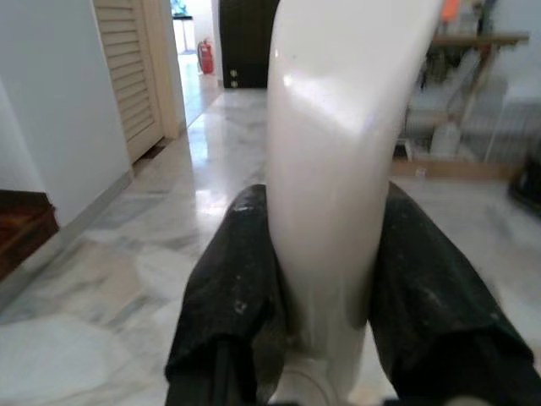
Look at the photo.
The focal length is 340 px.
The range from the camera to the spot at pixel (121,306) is 1.007 m.
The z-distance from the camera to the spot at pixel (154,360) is 0.870 m.
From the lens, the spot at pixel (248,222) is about 0.063 m away.
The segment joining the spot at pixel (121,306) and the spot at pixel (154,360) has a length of 0.221 m.
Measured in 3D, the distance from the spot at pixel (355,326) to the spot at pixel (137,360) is 0.961 m.
